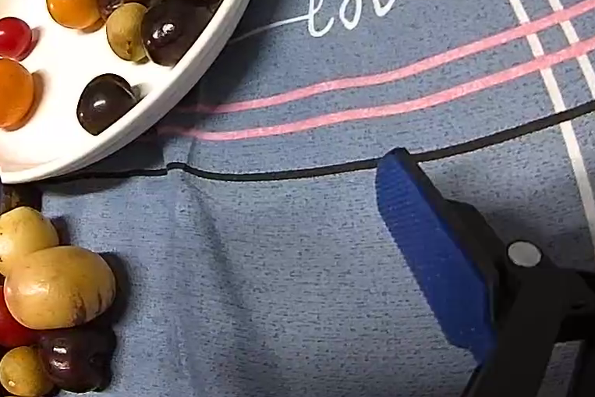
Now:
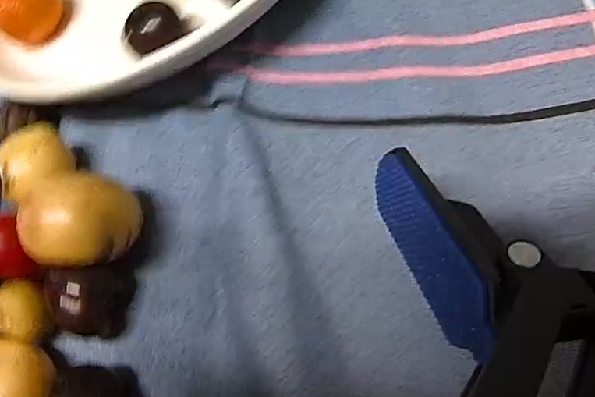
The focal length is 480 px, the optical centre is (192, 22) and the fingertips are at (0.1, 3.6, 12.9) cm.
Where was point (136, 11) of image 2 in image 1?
[92, 84]
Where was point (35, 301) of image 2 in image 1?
[33, 363]
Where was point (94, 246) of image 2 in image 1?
[71, 310]
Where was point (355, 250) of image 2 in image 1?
[298, 295]
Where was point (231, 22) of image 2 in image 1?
[172, 86]
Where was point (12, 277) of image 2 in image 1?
[12, 345]
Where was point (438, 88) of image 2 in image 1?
[371, 129]
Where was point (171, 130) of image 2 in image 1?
[134, 196]
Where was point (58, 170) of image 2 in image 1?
[38, 245]
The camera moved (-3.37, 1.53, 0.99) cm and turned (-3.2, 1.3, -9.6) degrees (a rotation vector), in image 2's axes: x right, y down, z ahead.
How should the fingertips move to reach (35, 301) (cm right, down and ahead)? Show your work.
Same point in image 1: (33, 363)
Lens distortion: too large to triangulate
Depth ≈ 15.1 cm
Right of the camera ≈ -5.9 cm
Down from the camera ≈ 10.5 cm
From the fingertips = (right, down, depth) - fingertips = (-5.9, 10.5, 15.1) - (0.1, 3.6, 12.9) = (-6.0, 6.9, 2.2) cm
Between the fingers? no
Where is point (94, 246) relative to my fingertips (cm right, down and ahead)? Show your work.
Same point in image 1: (71, 310)
Lens distortion: too large to triangulate
Depth ≈ 14.4 cm
Right of the camera ≈ -3.2 cm
Down from the camera ≈ 7.4 cm
From the fingertips = (right, down, depth) - fingertips = (-3.2, 7.4, 14.4) - (0.1, 3.6, 12.9) = (-3.3, 3.8, 1.5) cm
Between the fingers? no
